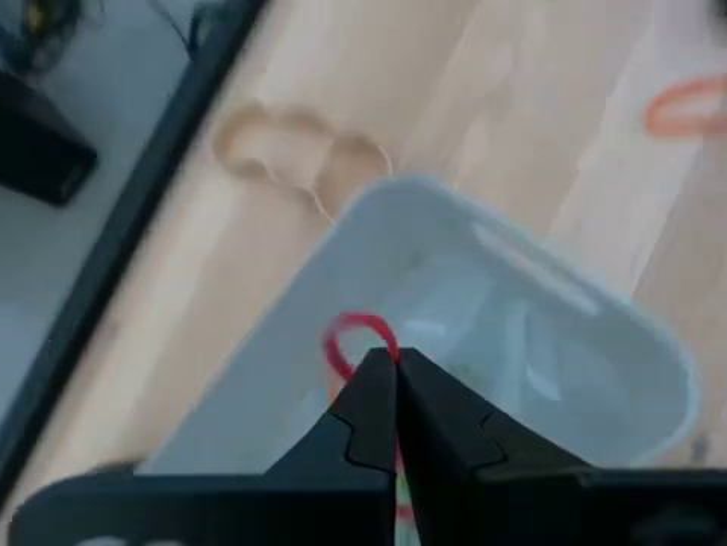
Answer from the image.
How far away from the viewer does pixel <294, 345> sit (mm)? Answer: about 229 millimetres
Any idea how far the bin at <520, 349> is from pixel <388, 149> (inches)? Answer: about 5.4 inches
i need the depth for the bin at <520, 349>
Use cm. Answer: about 23.7 centimetres
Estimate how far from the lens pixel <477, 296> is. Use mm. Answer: about 251 millimetres
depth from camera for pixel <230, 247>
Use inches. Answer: about 12.3 inches
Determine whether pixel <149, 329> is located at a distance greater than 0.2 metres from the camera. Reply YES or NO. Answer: YES
